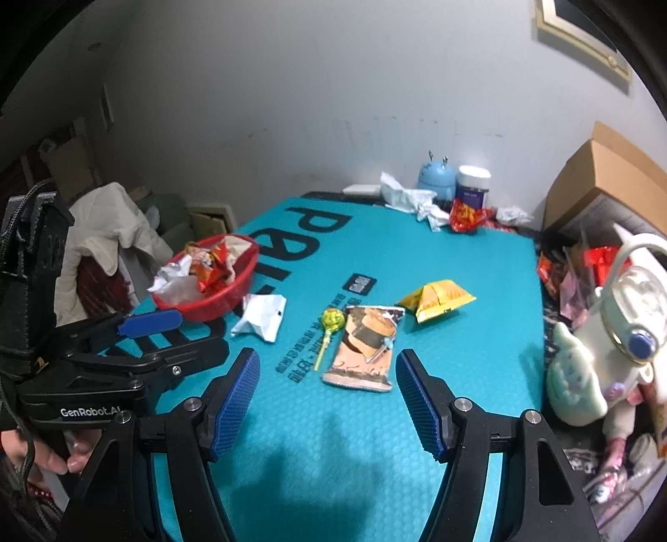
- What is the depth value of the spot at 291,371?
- From the lens, the spot at 291,371 is about 26.4 cm away.
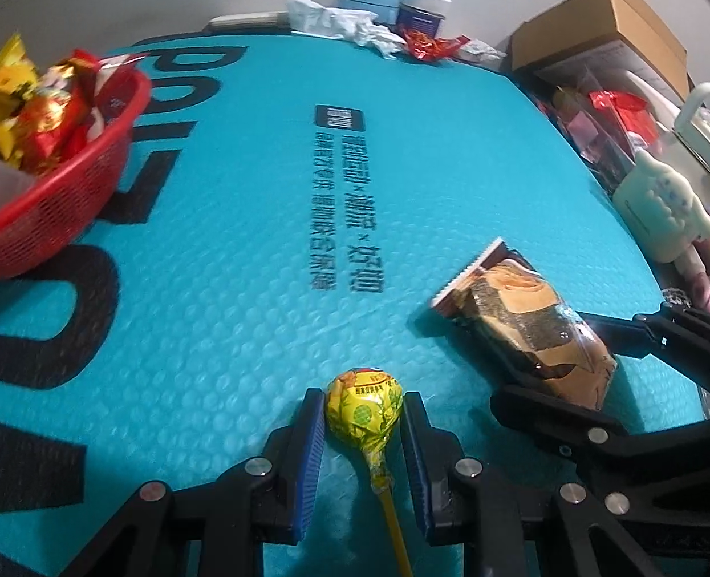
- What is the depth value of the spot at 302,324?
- From the lens, the spot at 302,324 is about 14.5 cm away.
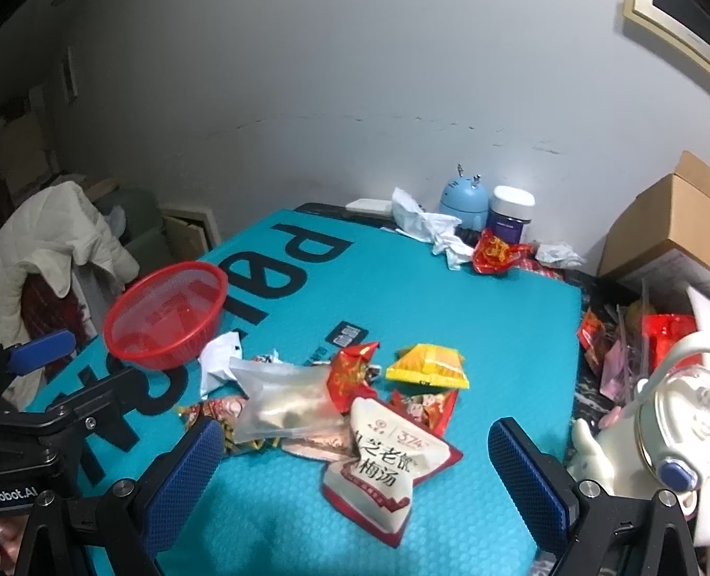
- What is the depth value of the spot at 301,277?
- From the lens, the spot at 301,277 is about 45.9 cm away.
